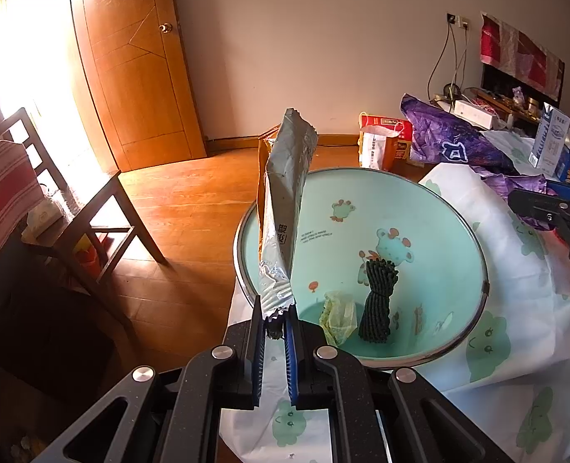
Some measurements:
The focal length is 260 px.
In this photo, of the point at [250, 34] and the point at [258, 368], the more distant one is the point at [250, 34].
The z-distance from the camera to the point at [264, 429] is 262 millimetres.
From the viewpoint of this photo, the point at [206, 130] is 1673 millimetres away.
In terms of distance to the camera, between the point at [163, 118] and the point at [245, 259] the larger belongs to the point at [163, 118].
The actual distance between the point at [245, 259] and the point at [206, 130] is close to 1732 millimetres.
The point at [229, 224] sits 1169 millimetres from the camera.
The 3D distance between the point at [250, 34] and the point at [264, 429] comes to 1747 millimetres.
